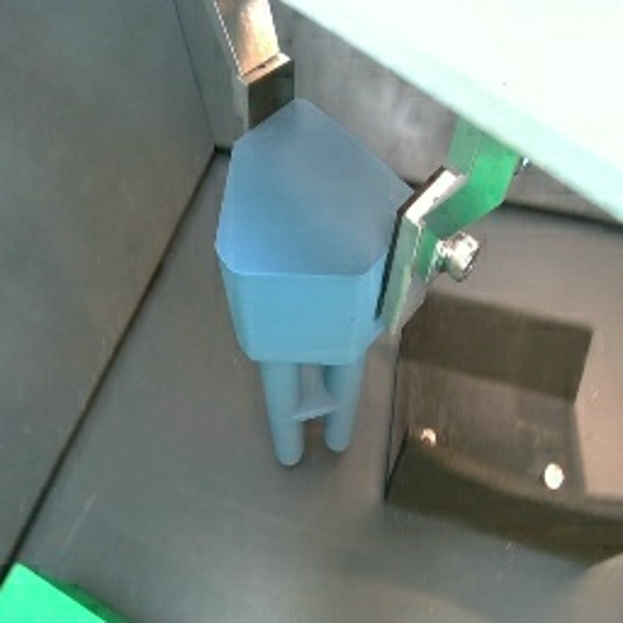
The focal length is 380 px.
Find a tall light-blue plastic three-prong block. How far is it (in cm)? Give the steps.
Position in the image: (307, 215)
Endpoints: (222, 268), (374, 298)
Span in the image = √((374 - 222)² + (298 - 268)²) = 155 px
Real span ≈ 5.9 cm
Distance from the camera = focal length × real span / span in the image = 380 × 5.9 / 155 = 14.5 cm
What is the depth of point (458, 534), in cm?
22.7
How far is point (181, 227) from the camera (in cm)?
35.1
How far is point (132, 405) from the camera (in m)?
0.271
